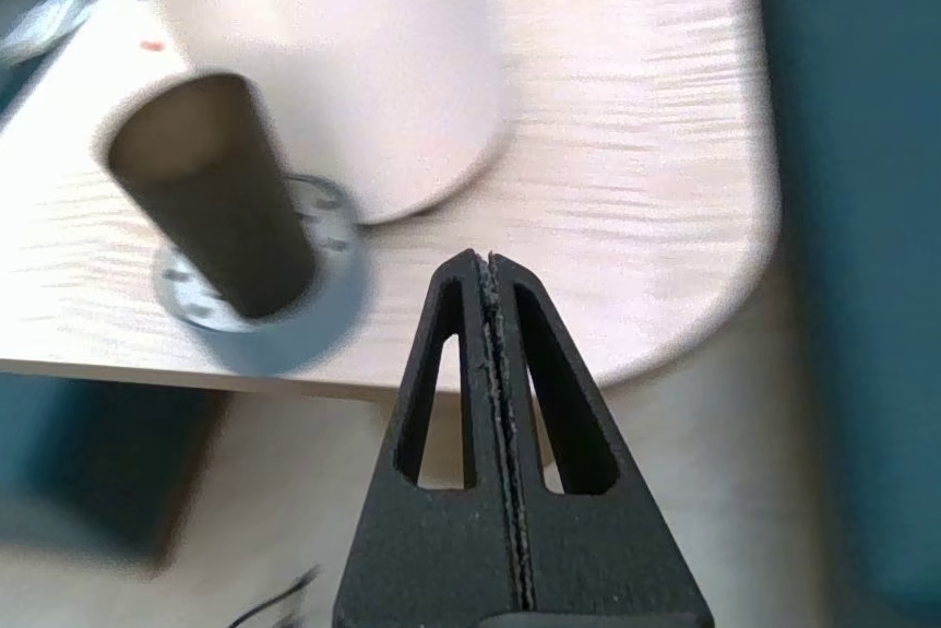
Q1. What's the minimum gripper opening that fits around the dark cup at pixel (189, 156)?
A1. 62 mm

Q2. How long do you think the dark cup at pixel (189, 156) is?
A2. 122 mm

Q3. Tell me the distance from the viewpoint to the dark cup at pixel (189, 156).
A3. 324 mm

